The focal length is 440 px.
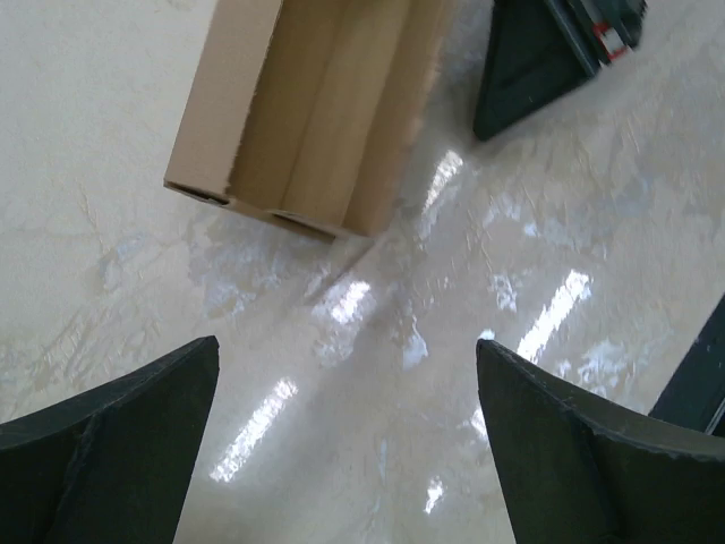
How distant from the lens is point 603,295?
0.284 metres

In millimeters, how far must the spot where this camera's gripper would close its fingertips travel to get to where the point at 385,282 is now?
148

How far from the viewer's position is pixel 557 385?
0.332ft

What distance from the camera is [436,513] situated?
27.0 cm

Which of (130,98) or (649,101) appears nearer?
(649,101)

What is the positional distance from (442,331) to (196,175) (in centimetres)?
17.6

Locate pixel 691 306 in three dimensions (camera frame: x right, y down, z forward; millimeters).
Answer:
(206, 20, 279)

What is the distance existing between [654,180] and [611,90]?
0.070 meters

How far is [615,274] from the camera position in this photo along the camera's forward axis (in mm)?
285

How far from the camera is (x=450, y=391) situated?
0.280 metres

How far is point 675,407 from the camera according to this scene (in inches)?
10.67

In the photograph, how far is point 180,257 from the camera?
0.305m

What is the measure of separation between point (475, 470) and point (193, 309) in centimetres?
21.1

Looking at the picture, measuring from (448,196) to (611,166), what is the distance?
112mm

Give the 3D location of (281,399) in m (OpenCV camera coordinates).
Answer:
(-0.057, 0.080, 0.286)

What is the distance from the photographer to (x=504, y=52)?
0.246m

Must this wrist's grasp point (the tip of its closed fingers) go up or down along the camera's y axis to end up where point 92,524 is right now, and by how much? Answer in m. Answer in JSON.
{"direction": "down", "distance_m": 0.021}

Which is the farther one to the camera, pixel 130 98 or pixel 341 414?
pixel 130 98

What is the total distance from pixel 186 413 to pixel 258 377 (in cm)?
17.2

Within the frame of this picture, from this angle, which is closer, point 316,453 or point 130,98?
point 316,453

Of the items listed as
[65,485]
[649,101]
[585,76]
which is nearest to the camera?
[65,485]

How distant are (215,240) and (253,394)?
0.108 metres

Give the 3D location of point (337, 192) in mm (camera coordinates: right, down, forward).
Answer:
(-21, -54, 284)

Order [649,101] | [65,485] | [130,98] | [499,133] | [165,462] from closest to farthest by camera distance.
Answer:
1. [65,485]
2. [165,462]
3. [499,133]
4. [649,101]
5. [130,98]

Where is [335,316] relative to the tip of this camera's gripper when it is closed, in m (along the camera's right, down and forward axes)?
(-0.014, 0.003, 0.144)

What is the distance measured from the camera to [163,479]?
0.353ft

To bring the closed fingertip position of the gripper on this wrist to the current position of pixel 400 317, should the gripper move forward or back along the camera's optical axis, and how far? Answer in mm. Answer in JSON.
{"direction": "forward", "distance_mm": 141}
